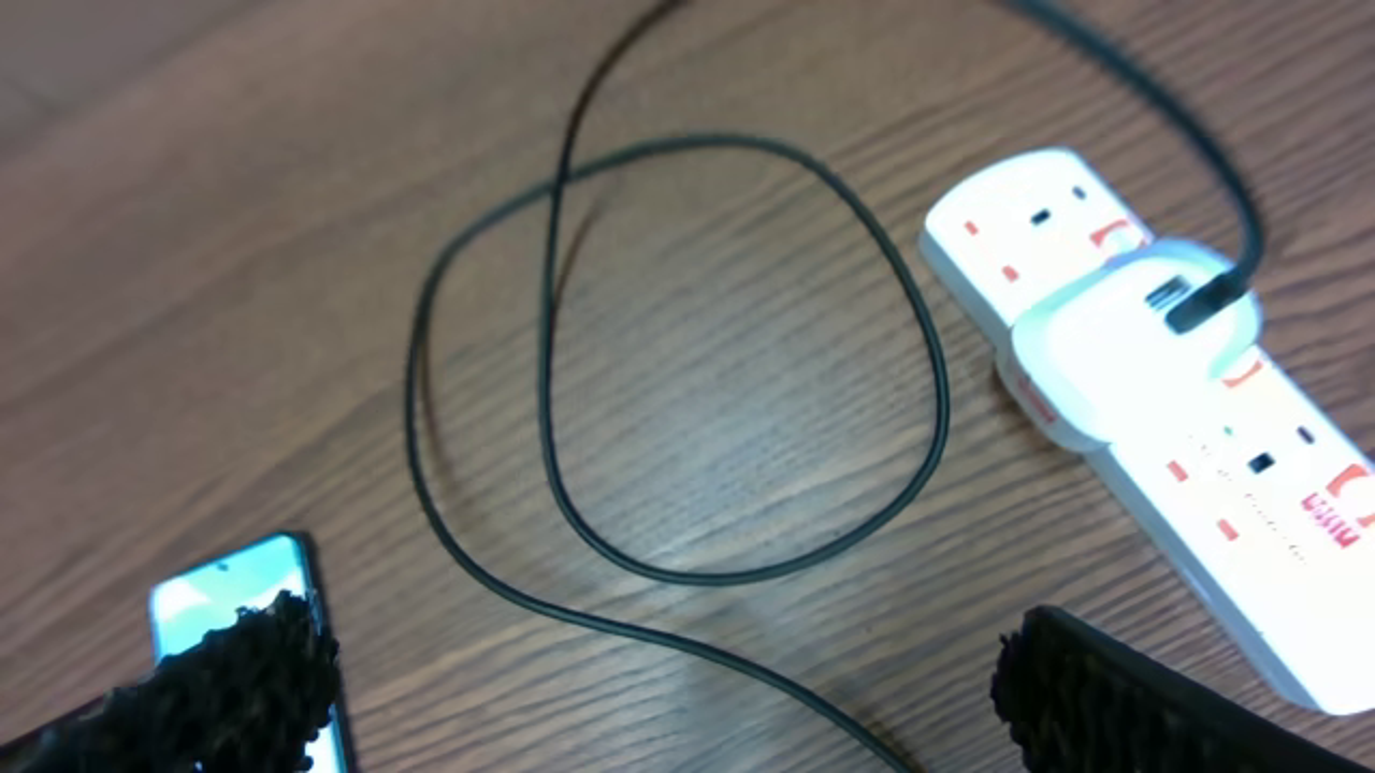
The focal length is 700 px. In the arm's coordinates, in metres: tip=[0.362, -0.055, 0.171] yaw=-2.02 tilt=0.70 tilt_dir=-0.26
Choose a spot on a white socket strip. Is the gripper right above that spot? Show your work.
White socket strip: at (1242, 490)
Going straight down, the gripper lands at: (755, 591)
Offset right in the image: about 0.160 m
Offset up in the image: about 0.034 m
Image right, in the arm's axes = (cos(yaw), sin(yaw)) = (cos(-2.02), sin(-2.02)) = (-0.434, -0.901)
Image up, in the arm's axes = (-sin(yaw), cos(yaw)) = (0.901, -0.434)
Move = offset right * image right + offset up * image up = 0.160 * (-0.434, -0.901) + 0.034 * (0.901, -0.434) = (-0.039, -0.159) m
Goal = tip + move = (0.362, -0.055) + (-0.039, -0.159) = (0.323, -0.214) m
Distance to move = sqrt((-0.039)^2 + (-0.159)^2) = 0.164 m
Lined up (within 0.02 m)? 0.164 >= 0.02, so no
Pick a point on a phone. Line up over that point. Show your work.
Phone: at (198, 600)
Going straight down, the gripper lands at: (755, 591)
Offset right in the image: about -0.238 m
Offset up in the image: about -0.007 m
Image right, in the arm's axes = (cos(yaw), sin(yaw)) = (cos(-2.02), sin(-2.02)) = (-0.434, -0.901)
Image up, in the arm's axes = (-sin(yaw), cos(yaw)) = (0.901, -0.434)
Move = offset right * image right + offset up * image up = -0.238 * (-0.434, -0.901) + (-0.007) * (0.901, -0.434) = (0.097, 0.217) m
Goal = tip + move = (0.362, -0.055) + (0.097, 0.217) = (0.459, 0.162) m
Distance to move = sqrt(0.097^2 + 0.217^2) = 0.238 m
Lined up to begin with (within 0.02 m)? 0.238 >= 0.02, so no
